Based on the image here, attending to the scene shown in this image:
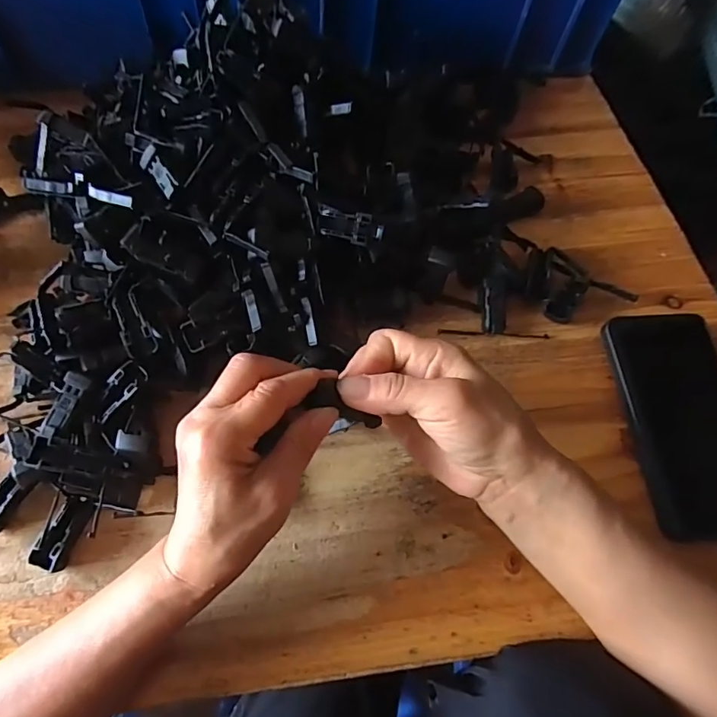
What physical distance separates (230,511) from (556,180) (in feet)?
1.401

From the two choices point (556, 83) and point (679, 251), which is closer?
point (679, 251)

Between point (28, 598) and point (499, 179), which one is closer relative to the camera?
point (28, 598)

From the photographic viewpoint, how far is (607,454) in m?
0.343

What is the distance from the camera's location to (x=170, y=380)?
0.306 metres

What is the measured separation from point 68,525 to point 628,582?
317 millimetres

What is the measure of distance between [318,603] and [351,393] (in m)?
0.138

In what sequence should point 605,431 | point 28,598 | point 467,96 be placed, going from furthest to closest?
point 467,96, point 605,431, point 28,598

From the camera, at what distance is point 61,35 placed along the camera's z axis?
1.474 feet

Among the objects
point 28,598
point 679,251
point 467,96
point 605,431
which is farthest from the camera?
point 467,96

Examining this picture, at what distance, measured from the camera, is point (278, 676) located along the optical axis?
0.826 feet

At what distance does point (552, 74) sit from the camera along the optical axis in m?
0.547

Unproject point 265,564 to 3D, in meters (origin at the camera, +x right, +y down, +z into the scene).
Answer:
(-0.060, 0.134, 0.282)

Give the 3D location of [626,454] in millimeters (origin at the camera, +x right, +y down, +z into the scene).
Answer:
(189, 73, 347)

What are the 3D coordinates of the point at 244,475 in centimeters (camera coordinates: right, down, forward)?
(-5.4, 5.6, 21.0)

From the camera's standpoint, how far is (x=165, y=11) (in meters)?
0.447

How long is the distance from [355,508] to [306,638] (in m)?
0.085

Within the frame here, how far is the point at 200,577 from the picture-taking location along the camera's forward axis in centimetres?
20.9

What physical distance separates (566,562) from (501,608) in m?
0.062

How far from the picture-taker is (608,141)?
508 mm

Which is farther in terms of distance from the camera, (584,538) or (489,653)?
(489,653)

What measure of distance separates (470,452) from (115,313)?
0.245 metres

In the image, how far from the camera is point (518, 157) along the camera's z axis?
0.476 m
